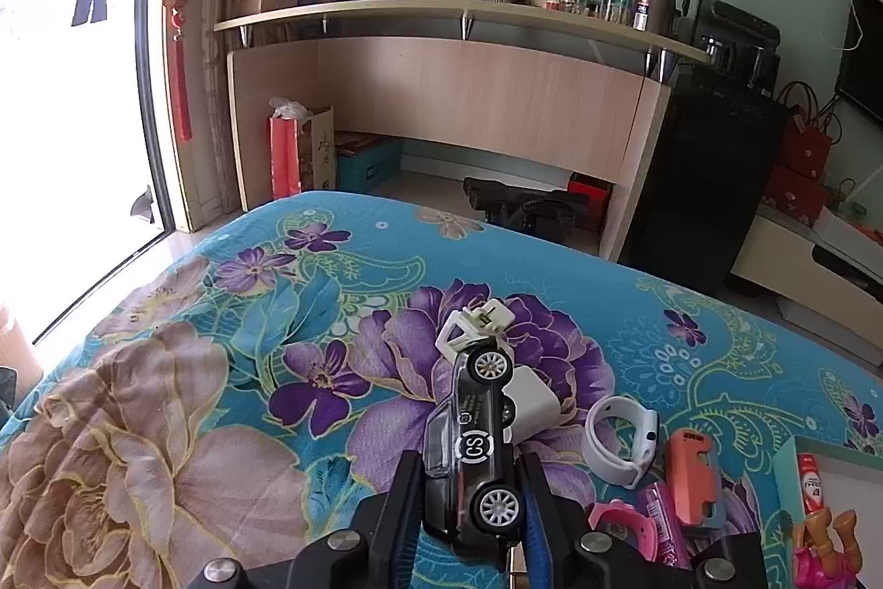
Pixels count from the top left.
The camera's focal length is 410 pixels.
A person stands across from the camera looking straight at it. To that person, is the black toy car on the right or left side of the white watch?
[a] left [b] right
-> b
If the picture were mirrored horizontally, on which side of the black toy car would the pink toy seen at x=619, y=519 show up, right or left?
[a] left [b] right
-> a
If the white watch gets picked up only if it is not farther from the camera than the black toy car, does the white watch get picked up?
[a] yes [b] no
-> b
If a spotlight crossed the photo starting at the right edge, would it light the white watch after or before lighting the centre?
[a] after [b] before
-> b
